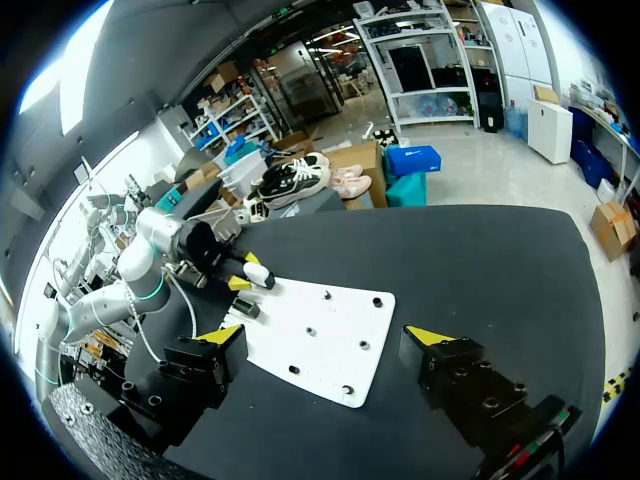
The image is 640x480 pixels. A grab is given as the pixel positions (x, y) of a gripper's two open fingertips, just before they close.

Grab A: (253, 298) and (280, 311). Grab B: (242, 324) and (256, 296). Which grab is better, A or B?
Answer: B

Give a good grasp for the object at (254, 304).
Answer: [[244, 320], [255, 300]]

